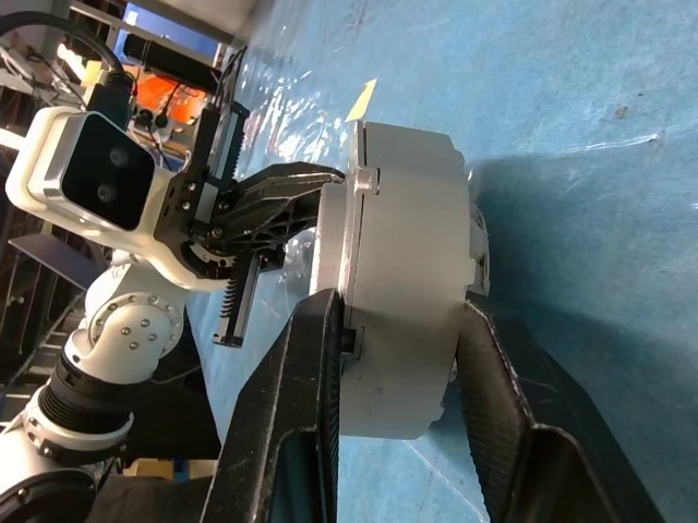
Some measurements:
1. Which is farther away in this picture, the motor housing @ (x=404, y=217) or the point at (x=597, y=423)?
motor housing @ (x=404, y=217)
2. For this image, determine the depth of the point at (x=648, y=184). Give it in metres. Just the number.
0.107
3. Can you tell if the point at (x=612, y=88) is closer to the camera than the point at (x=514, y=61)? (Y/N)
Y
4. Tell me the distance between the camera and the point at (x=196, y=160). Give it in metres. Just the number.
0.197
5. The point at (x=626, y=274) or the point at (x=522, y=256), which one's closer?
point at (x=626, y=274)
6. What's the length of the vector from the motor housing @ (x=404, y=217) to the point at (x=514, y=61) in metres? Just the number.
0.110
